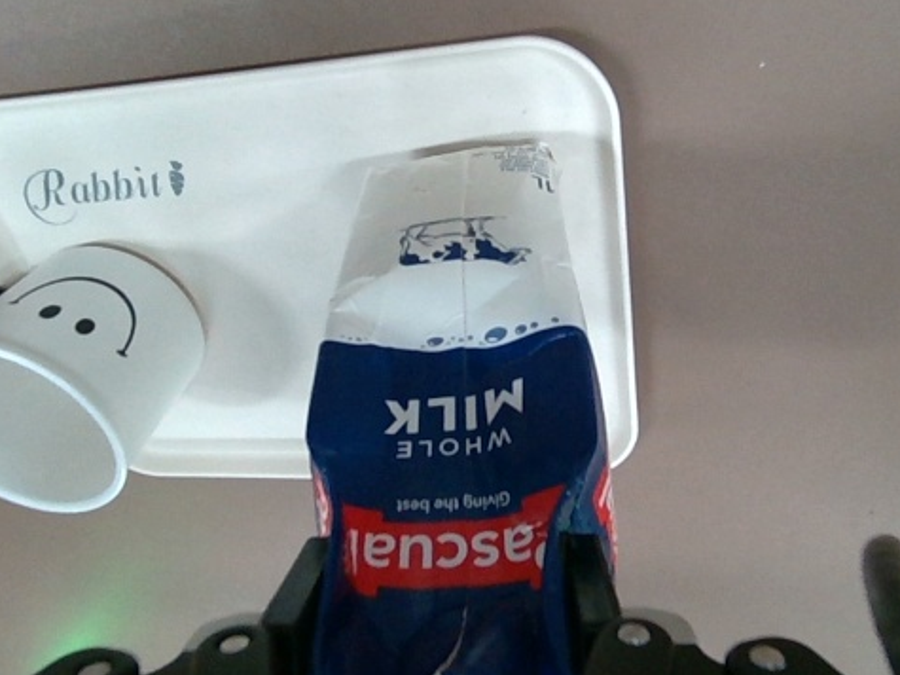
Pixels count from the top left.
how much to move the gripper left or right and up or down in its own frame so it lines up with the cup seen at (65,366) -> Left: 15.4 cm, up: 2.2 cm.
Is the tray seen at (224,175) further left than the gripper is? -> Yes.
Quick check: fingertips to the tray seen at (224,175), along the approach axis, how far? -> 16.1 cm.
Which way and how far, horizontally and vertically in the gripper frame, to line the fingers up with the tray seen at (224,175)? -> Left: 10.5 cm, up: 9.6 cm.
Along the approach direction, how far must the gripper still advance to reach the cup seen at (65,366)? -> 11.8 cm.
